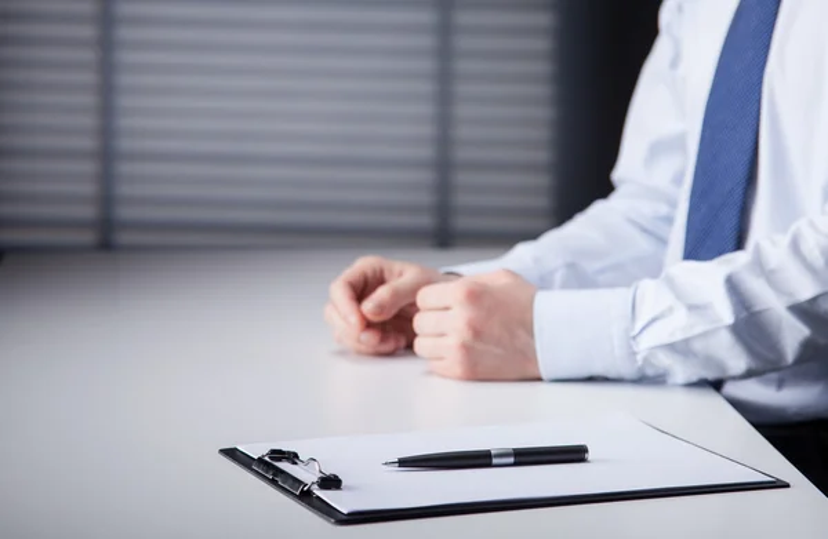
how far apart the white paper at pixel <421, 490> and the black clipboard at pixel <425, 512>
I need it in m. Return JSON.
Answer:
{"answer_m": 0.04}
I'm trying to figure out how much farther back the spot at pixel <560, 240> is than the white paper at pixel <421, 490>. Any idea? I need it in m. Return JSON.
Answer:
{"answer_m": 0.67}
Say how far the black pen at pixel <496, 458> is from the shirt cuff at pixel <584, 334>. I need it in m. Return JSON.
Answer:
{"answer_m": 0.29}
